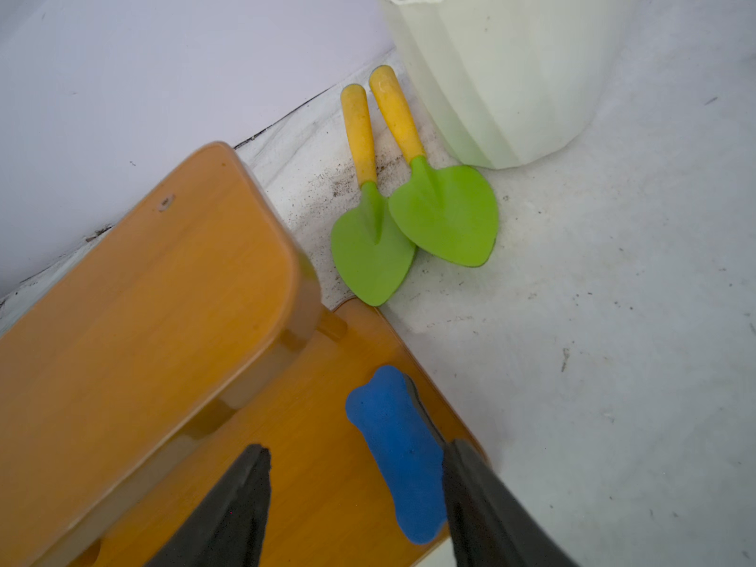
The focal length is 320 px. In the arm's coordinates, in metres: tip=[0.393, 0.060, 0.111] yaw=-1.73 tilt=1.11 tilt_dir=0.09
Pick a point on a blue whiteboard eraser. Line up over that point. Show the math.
Blue whiteboard eraser: pixel (400, 452)
Going straight down, the gripper lands at: (420, 474)
Offset right in the image ≈ -0.008 m
Offset up in the image ≈ 0.009 m
Image right, in the arm's axes = (cos(yaw), sin(yaw)) = (cos(-1.73), sin(-1.73)) = (-0.159, -0.987)
Image up, in the arm's axes = (-sin(yaw), cos(yaw)) = (0.987, -0.159)
Move = offset right · image right + offset up · image up = -0.008 · (-0.159, -0.987) + 0.009 · (0.987, -0.159) = (0.010, 0.006) m
Target = tip + move = (0.393, 0.060) + (0.010, 0.006) = (0.403, 0.066) m
Length of the move = √(0.010² + 0.006²) = 0.012 m
Lined up already (within 0.02 m)? 0.012 < 0.02, so yes
